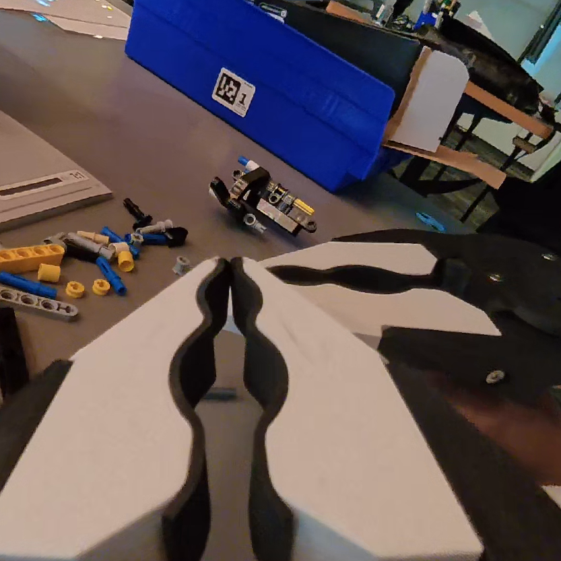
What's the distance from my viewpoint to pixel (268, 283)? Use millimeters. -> 118 millimeters
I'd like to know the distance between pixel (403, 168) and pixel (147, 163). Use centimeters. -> 246.9 centimeters
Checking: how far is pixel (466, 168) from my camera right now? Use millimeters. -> 517 millimeters
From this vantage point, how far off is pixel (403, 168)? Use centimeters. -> 271.1 centimeters
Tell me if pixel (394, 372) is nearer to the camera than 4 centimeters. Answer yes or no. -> No
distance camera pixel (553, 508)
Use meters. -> 0.072 meters
